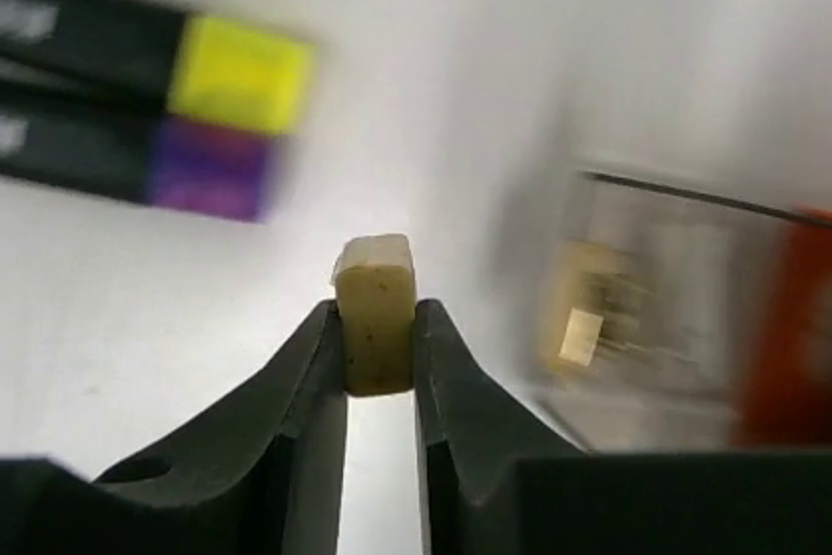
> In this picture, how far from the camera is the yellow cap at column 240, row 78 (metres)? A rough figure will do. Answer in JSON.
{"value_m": 0.21}
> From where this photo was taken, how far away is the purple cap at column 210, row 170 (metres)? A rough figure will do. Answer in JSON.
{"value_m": 0.21}
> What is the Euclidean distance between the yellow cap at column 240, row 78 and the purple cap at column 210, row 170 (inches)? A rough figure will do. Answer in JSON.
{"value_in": 1}
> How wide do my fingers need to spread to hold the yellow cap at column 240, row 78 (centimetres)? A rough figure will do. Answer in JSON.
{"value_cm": 3}
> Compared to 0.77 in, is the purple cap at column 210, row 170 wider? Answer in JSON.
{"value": true}
